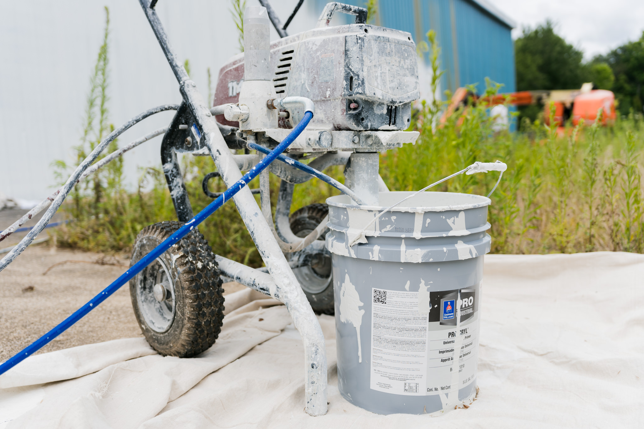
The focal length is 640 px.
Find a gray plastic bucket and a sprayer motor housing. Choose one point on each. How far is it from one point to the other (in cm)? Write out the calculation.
Gray plastic bucket: at (409, 299), depth ≈ 108.0 cm
Sprayer motor housing: at (339, 78), depth ≈ 114.6 cm
Difference across the image ≈ 40.4 cm
Depth difference = 114.6 - 108.0 = 6.6 cm
Distance = sqrt(difference across the image^2 + depth difference^2) = sqrt(40.4^2 + 6.6^2) = 40.9 cm
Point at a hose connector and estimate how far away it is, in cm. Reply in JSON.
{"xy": [291, 103], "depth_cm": 113.2}
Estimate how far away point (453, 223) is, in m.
1.074
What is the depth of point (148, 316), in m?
1.397
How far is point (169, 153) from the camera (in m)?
1.434
